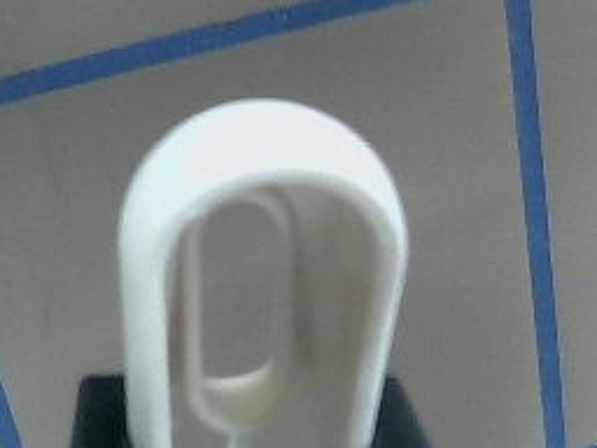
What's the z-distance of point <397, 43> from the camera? Around 40.1 centimetres.
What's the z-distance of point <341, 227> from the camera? Around 13.0 centimetres.
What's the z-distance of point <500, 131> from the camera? Around 42.4 centimetres.
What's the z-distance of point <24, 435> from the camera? Around 42.7 centimetres.
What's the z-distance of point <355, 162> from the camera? Around 12.2 centimetres.
